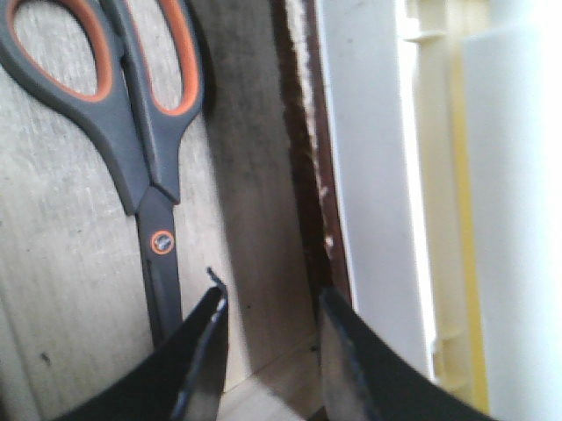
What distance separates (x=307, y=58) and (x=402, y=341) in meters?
0.095

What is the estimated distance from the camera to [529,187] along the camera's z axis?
0.411ft

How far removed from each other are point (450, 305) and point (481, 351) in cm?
2.1

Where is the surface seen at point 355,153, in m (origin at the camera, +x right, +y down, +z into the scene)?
(0.022, -0.015, 0.133)

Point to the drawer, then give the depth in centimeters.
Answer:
[80, 264], 17.2 centimeters

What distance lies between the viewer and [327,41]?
12.9 cm

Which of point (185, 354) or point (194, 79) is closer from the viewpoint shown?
point (185, 354)

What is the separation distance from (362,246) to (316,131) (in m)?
0.040

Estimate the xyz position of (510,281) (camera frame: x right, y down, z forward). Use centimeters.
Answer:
(7.0, 2.5, 13.5)

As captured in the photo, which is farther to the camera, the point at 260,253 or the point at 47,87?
the point at 260,253

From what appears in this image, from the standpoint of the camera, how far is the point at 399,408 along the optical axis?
0.064 m

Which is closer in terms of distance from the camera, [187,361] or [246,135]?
[187,361]

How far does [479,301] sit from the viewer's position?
14.4 cm

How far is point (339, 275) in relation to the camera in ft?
0.480

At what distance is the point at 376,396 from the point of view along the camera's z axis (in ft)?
0.219

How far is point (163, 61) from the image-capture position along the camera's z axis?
0.193m

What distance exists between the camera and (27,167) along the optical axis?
0.159 meters

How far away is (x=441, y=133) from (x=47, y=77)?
141mm
